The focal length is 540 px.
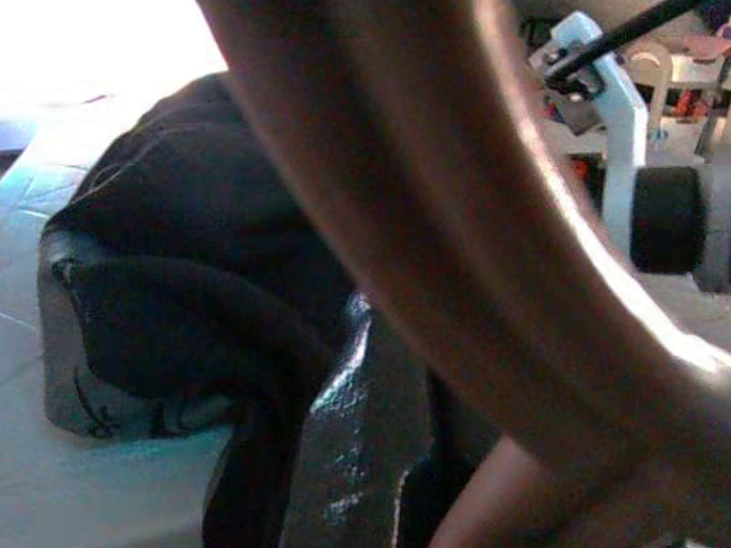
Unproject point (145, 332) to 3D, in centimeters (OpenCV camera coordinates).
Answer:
(-6.7, 1.8, 16.5)

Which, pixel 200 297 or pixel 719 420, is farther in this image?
pixel 200 297

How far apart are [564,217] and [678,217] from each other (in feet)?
0.59

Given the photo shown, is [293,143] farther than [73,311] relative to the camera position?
No

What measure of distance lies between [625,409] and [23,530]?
158mm

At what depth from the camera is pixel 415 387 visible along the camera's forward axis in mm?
62

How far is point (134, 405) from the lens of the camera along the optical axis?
0.17 m

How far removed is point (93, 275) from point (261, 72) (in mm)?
135

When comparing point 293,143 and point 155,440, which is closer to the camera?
point 293,143

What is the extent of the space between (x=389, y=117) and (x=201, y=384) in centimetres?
14.0

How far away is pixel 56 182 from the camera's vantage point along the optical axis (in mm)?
451

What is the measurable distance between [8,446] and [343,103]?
17.6cm

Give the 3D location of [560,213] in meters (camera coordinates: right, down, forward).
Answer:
(0.019, -0.006, 0.053)

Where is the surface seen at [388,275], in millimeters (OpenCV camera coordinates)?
(2, 0, 55)

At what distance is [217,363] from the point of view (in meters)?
0.17

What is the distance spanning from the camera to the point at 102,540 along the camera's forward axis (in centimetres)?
14.3

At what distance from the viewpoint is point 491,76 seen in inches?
2.00

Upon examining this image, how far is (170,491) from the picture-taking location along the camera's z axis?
15.5cm

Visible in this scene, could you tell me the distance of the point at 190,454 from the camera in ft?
0.55

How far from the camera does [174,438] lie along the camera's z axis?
174 millimetres

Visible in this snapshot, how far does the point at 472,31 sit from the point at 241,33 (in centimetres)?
2.2
